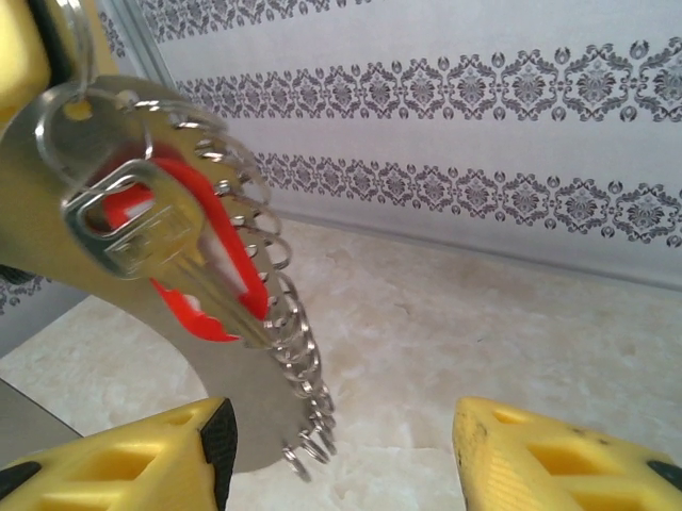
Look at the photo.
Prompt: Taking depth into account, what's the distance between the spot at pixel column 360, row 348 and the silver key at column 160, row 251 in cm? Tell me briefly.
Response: About 40.5 cm, straight-line.

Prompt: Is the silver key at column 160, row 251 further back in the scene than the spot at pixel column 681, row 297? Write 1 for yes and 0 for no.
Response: 0

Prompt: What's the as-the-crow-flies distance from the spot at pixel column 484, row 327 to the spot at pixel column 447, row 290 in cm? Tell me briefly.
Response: About 7.3 cm, straight-line.

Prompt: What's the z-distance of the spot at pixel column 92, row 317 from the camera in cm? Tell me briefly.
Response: 64.6 cm from the camera.

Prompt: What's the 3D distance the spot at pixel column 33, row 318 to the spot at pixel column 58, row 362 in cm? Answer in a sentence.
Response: That's roughly 15.4 cm.

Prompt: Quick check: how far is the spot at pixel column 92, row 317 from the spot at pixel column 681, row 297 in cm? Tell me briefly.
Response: Straight line: 76.8 cm.

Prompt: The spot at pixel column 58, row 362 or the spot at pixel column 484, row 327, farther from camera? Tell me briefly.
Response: Looks like the spot at pixel column 58, row 362.

